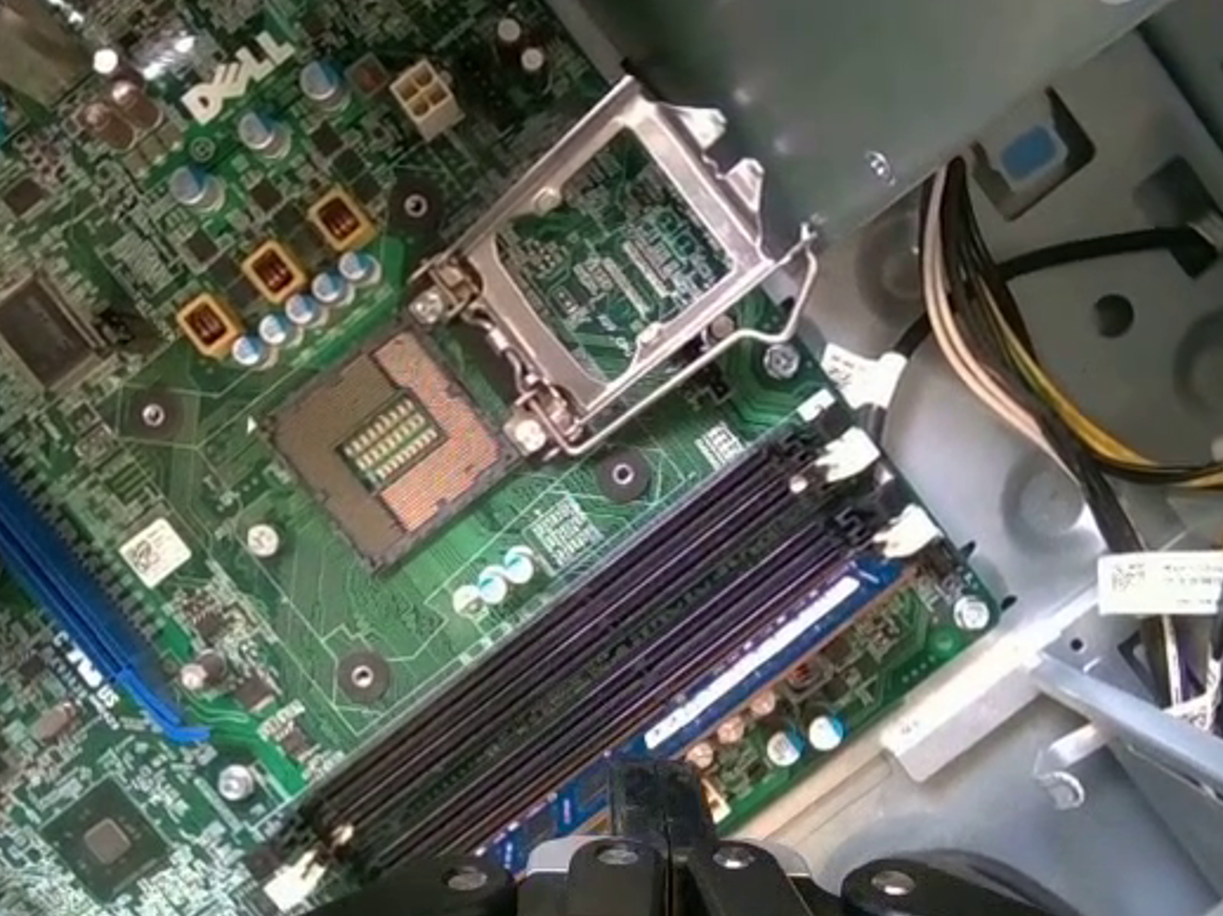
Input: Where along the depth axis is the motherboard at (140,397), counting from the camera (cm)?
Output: 20.9 cm, roughly.
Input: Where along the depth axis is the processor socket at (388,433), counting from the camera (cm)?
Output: 21.0 cm, roughly.
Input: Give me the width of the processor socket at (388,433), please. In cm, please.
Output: Close to 4.1 cm.
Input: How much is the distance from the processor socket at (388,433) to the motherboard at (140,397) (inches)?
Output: Around 2.2 in.
